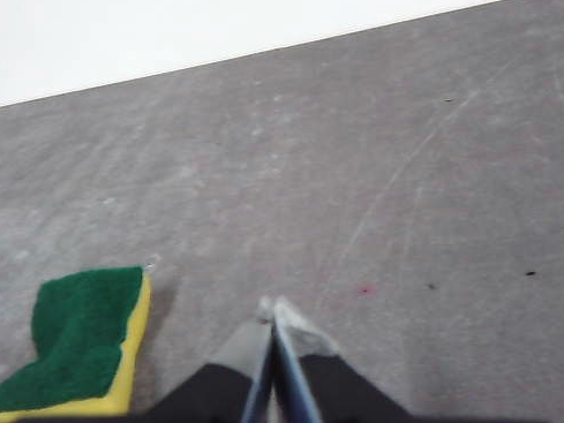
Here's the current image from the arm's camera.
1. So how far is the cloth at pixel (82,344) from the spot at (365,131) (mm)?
approximately 309 mm
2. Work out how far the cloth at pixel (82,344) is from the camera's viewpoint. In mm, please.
approximately 274 mm
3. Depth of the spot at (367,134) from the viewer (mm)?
approximately 476 mm
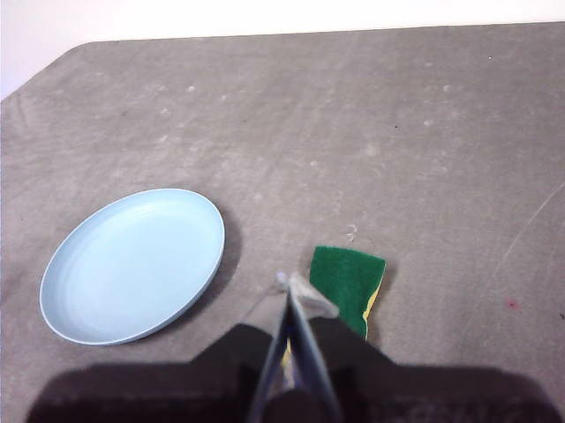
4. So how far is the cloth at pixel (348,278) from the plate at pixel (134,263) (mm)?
approximately 245 mm
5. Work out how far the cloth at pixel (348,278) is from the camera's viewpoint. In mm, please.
approximately 350 mm
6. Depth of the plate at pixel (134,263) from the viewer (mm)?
approximately 447 mm
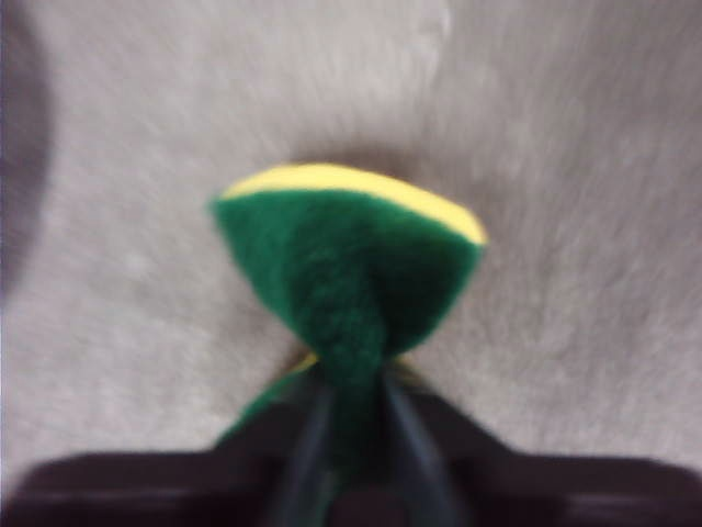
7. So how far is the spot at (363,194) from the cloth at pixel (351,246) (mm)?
approximately 13 mm
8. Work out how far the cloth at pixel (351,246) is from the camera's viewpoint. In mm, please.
approximately 125 mm
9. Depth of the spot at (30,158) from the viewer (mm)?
approximately 164 mm
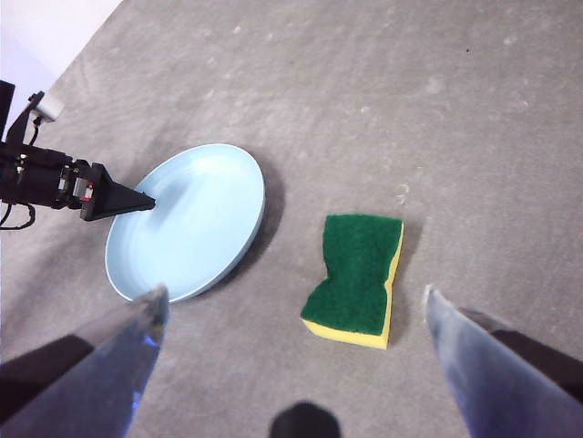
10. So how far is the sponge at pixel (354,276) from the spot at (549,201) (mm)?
approximately 167 mm
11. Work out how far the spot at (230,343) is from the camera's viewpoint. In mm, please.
approximately 376 mm
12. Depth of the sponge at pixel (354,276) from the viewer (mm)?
approximately 322 mm
